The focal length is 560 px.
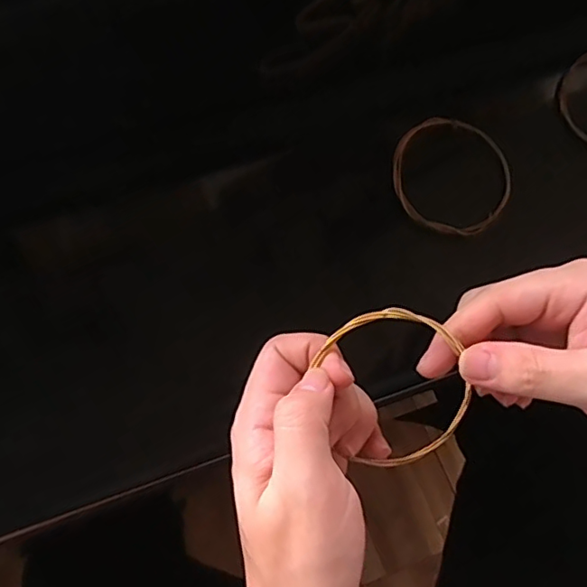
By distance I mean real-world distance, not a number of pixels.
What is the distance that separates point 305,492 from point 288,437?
0.020 metres

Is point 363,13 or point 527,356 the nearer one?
point 527,356

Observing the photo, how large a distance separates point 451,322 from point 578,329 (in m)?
0.051

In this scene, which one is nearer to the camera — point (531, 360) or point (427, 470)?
point (531, 360)

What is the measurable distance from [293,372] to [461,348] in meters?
0.072

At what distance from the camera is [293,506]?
20.1 centimetres

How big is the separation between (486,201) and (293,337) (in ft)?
0.636

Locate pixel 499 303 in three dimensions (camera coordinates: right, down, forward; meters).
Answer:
(0.086, 0.004, 0.235)

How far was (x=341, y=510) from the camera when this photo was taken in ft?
0.673

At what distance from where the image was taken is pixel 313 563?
0.198 meters

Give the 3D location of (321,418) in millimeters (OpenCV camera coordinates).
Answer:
(11, 47, 212)

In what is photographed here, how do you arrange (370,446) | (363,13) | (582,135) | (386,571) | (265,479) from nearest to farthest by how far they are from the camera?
(265,479), (370,446), (363,13), (582,135), (386,571)

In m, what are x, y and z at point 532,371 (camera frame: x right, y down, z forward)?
(0.094, 0.031, 0.220)

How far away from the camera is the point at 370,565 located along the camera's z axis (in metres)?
0.961

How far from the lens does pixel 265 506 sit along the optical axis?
20.7 centimetres

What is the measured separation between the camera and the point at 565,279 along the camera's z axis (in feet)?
0.762

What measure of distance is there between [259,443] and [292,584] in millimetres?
51

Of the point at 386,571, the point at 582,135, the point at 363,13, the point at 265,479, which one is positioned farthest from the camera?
the point at 386,571

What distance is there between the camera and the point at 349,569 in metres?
0.205

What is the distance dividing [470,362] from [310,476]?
0.082 metres

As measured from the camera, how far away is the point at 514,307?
9.18 inches

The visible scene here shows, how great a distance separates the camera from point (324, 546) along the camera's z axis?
0.651ft

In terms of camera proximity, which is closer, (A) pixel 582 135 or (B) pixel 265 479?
(B) pixel 265 479
